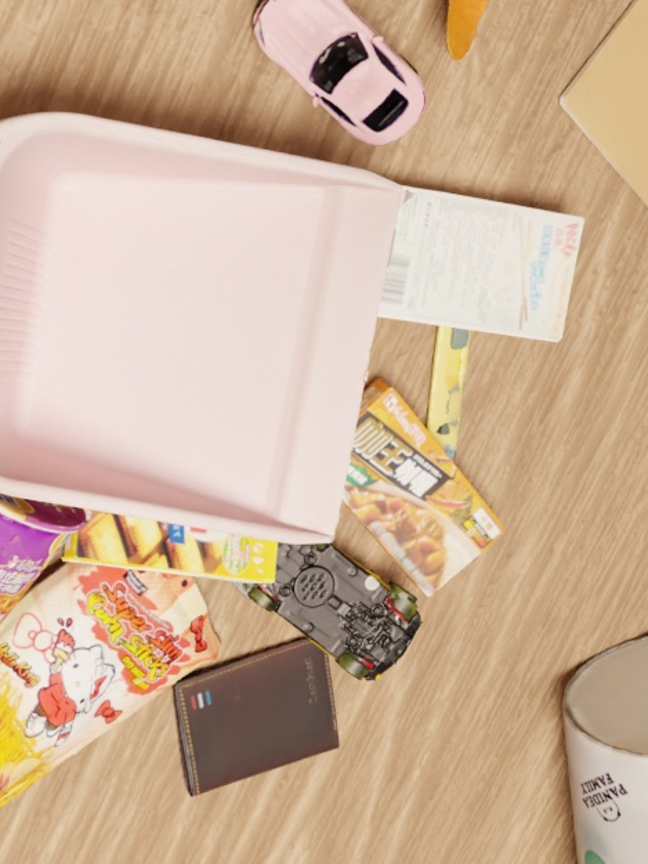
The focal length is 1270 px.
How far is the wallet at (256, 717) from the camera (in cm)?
91.2
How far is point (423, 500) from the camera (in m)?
0.87
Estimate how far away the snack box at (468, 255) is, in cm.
83.8
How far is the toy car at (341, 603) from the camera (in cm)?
88.4
